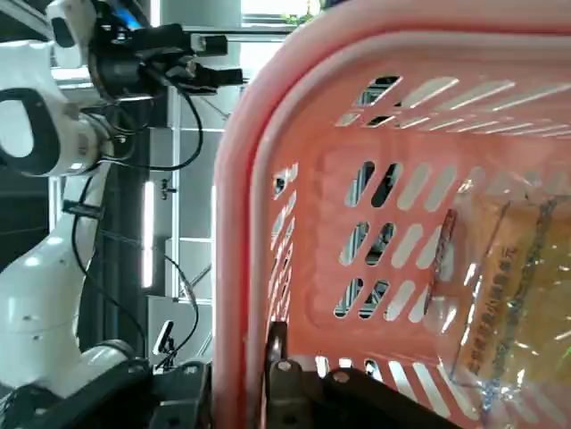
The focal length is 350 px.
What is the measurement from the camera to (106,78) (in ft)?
1.49

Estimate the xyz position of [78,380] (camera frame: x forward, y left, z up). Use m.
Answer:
(0.525, 0.320, -0.252)

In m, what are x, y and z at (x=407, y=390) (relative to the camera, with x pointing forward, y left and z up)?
(0.207, -0.073, -0.105)

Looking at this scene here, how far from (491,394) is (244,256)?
193mm

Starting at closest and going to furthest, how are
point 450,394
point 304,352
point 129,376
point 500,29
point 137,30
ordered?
point 500,29
point 129,376
point 450,394
point 304,352
point 137,30

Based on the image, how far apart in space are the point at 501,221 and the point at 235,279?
7.73 inches

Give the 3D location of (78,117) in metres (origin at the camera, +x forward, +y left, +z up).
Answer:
(0.504, 0.305, 0.145)

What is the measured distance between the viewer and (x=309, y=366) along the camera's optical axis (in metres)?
0.23

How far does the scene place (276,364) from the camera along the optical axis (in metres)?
0.11

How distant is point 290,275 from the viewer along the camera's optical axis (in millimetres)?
229

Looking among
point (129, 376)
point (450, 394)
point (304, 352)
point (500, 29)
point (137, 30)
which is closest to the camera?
point (500, 29)

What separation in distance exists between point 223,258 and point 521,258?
216 millimetres

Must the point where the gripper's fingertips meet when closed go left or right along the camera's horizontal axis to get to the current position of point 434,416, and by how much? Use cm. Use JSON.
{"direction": "right", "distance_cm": 4.6}

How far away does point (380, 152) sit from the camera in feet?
0.70

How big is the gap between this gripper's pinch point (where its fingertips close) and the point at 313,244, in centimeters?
8.5

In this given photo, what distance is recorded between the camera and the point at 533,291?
228 millimetres

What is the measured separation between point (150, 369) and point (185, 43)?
40.0 centimetres

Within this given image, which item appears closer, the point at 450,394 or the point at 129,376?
the point at 129,376

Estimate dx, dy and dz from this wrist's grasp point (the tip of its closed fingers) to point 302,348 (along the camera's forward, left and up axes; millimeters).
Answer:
(80, -20, -36)

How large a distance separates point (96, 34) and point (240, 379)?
0.52m

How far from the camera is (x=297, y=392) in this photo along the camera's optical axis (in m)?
0.09

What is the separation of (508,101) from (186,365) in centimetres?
14.7

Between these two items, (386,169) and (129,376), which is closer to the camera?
(129,376)

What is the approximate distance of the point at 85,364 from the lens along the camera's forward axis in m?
0.55

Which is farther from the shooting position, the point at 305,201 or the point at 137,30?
the point at 137,30

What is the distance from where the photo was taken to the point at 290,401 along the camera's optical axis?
0.09 metres

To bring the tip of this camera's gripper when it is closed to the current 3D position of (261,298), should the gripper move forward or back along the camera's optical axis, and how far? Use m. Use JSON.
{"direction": "back", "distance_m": 0.060}
